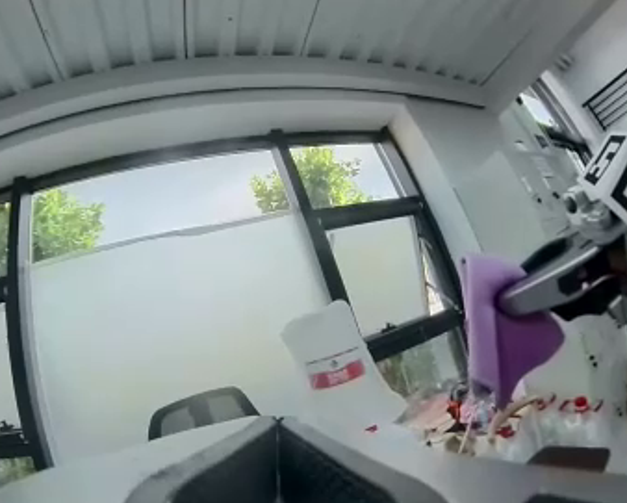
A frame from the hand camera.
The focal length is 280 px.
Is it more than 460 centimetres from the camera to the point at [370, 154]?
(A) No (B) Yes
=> (A) No
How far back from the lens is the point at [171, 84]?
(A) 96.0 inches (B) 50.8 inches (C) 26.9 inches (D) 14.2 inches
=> (B) 50.8 inches
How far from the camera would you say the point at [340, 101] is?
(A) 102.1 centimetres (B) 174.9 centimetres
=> (B) 174.9 centimetres
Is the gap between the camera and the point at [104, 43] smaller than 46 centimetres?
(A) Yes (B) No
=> (B) No
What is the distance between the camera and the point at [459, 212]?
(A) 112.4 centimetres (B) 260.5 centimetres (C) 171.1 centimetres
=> (C) 171.1 centimetres
